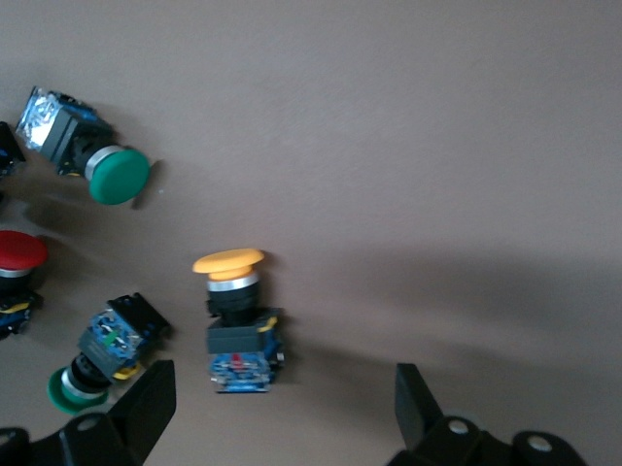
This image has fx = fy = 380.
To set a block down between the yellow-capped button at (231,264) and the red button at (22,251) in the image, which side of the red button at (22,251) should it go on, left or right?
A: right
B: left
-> A
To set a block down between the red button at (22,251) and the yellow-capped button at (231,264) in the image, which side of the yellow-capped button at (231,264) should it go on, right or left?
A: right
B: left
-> B
